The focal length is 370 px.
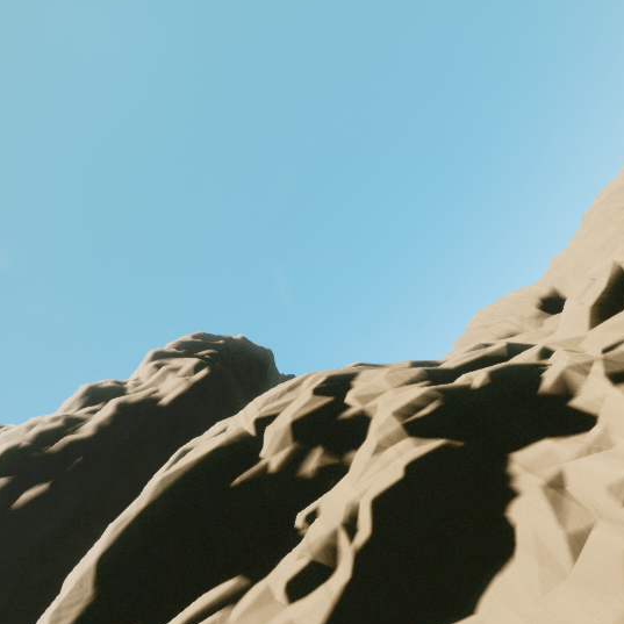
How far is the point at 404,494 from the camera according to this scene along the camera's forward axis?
9.47 metres

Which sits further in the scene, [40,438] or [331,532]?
[40,438]

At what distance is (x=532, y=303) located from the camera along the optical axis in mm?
26216

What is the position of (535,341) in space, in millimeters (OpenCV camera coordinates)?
(13556, 1788, 22527)

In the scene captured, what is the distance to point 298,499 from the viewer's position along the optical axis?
1181cm

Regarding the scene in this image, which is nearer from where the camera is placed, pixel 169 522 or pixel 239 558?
pixel 239 558

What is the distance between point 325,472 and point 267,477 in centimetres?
196

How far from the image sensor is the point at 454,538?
28.9ft

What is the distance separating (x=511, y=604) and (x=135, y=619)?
9337mm

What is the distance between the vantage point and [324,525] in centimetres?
960

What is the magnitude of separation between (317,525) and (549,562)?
5.21 m

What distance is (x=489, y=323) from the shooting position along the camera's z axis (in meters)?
28.7

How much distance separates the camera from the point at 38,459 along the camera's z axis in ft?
89.0

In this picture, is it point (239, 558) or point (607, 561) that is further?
point (239, 558)

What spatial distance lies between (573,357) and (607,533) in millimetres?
5138

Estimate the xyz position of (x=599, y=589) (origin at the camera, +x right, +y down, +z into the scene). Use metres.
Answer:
(4.87, 4.72, 6.36)

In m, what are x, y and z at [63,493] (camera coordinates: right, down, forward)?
(-16.37, 11.96, 24.85)

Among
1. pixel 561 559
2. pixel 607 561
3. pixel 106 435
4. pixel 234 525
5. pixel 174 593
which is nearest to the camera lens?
pixel 607 561

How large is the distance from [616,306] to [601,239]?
1104 centimetres

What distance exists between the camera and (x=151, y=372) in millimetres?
37501

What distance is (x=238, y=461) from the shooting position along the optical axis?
43.6 ft

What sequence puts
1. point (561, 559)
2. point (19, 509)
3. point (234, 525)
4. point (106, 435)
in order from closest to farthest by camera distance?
point (561, 559)
point (234, 525)
point (19, 509)
point (106, 435)

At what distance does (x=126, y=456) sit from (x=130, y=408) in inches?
182
